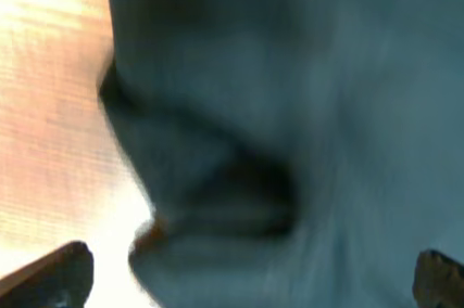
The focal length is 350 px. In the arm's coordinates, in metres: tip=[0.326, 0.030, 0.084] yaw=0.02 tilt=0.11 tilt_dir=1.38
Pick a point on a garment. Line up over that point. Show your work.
Garment: at (353, 87)
Where the gripper would land: (250, 141)
Gap right in the image ≈ 0.051 m
Gap up in the image ≈ 0.029 m
Image right, in the arm's axes = (cos(yaw), sin(yaw)) = (cos(0.02), sin(0.02)) = (1.000, 0.020)
Image up, in the arm's axes = (-sin(yaw), cos(yaw)) = (-0.020, 1.000)
Move = gap right × image right + gap up × image up = 0.051 × (1.000, 0.020) + 0.029 × (-0.020, 1.000) = (0.050, 0.030) m
New position = tip + move = (0.326, 0.030) + (0.050, 0.030) = (0.376, 0.060) m
Length of the move = √(0.050² + 0.030²) = 0.058 m
Lined up to begin with (within 0.02 m)? 0.058 ≥ 0.02, so no
